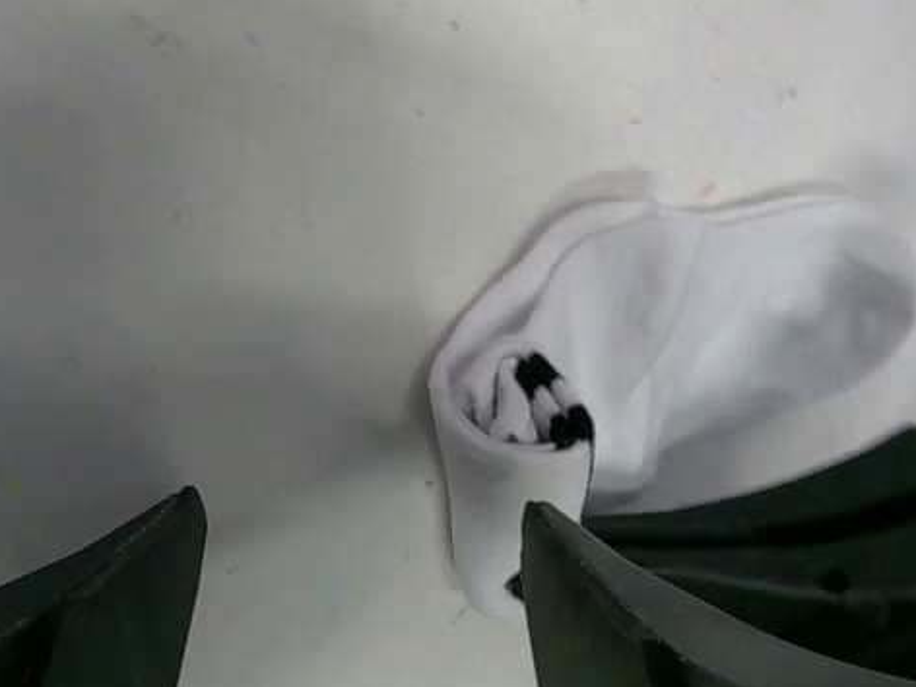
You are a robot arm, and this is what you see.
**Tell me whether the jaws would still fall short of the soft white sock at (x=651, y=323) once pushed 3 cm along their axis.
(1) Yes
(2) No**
(1) Yes

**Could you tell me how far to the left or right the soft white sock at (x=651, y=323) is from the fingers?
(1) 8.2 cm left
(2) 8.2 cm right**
(2) 8.2 cm right

